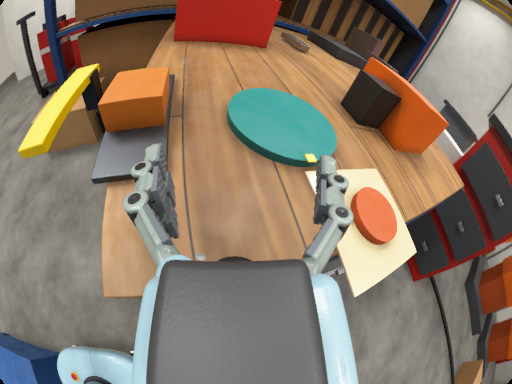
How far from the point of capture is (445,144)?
1.191m

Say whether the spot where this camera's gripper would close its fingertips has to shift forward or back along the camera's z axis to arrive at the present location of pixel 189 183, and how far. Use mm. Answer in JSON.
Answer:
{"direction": "forward", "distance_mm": 66}

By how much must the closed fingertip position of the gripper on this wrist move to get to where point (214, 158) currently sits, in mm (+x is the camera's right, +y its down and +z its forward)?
(-43, -22, 95)

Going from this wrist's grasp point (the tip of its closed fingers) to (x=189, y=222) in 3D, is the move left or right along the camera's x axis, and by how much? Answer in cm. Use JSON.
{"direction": "left", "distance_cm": 5.8}

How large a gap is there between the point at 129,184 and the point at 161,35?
1.727 meters

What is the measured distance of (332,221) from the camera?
92 mm

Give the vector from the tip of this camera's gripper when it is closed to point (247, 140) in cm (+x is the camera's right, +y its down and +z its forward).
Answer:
(-0.2, -5.0, 11.2)

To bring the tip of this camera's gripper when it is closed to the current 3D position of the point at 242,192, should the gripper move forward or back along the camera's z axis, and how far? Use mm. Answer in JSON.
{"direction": "forward", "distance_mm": 78}

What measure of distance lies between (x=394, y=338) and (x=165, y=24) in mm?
3078

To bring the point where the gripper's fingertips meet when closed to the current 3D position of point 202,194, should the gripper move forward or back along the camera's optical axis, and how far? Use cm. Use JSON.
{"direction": "forward", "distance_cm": 6.3}

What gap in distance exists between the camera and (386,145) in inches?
16.10

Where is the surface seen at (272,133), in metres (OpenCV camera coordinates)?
(0.024, -0.086, 0.271)

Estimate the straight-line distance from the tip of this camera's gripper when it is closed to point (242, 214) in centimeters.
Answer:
7.8

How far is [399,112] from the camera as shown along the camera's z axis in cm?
36.9

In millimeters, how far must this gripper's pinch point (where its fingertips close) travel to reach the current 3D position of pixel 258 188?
89

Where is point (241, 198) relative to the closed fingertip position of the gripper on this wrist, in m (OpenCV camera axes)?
(-0.006, 0.029, 0.073)

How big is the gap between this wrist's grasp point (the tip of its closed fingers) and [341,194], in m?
0.075

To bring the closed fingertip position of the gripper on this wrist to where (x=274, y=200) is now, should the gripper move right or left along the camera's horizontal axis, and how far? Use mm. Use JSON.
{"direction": "right", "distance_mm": 32}

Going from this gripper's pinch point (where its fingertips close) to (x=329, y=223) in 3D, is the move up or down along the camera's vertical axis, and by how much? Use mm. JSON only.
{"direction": "down", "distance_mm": 37}

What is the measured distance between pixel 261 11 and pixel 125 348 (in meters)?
1.564
